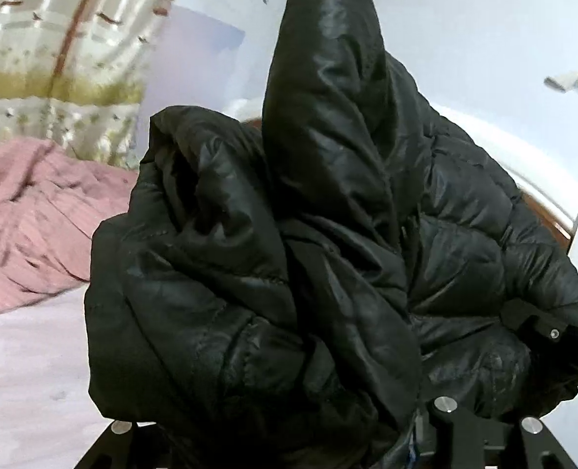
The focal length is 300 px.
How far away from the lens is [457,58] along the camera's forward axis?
2.257ft

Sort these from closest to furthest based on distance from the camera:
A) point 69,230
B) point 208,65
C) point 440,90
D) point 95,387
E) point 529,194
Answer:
point 95,387 < point 69,230 < point 529,194 < point 440,90 < point 208,65

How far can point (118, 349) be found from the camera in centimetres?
7.3

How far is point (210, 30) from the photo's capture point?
1095 mm

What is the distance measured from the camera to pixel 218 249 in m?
0.083

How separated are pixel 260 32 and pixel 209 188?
5.044 feet

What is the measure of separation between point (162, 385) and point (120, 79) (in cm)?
119.8

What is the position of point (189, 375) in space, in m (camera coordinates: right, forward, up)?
(-0.027, 0.069, -0.035)

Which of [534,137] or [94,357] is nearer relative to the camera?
[94,357]

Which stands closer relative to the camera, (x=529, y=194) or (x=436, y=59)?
(x=529, y=194)

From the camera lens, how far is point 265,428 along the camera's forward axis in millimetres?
67

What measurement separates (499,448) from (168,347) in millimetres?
96

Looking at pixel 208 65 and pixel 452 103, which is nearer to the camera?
pixel 452 103

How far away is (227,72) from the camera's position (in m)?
1.246

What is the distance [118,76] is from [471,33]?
3.889ft

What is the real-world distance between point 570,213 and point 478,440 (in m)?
0.709

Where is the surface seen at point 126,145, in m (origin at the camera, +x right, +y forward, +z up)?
(-0.656, 1.054, 0.370)

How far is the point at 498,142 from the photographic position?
1.933 feet

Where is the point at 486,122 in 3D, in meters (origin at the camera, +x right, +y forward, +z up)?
(0.506, 0.634, 0.317)

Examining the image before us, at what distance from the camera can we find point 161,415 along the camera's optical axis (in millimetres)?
69

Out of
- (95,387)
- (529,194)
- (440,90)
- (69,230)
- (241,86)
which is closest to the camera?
(95,387)

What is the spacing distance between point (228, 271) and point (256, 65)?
145.0 cm

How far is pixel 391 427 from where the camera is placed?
6.4 centimetres
